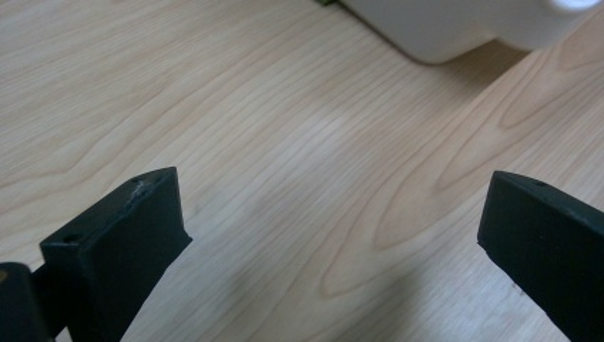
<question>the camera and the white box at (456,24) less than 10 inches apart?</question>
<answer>yes</answer>
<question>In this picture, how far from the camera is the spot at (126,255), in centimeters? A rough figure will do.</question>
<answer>approx. 6 centimeters</answer>
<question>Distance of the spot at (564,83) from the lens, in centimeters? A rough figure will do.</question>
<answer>approx. 16 centimeters</answer>
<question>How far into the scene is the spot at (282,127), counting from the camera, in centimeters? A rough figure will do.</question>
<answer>approx. 15 centimeters</answer>
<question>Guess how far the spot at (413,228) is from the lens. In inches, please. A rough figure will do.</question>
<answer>approx. 5 inches</answer>
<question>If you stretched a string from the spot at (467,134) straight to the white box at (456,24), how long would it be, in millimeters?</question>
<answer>approx. 50 millimeters</answer>
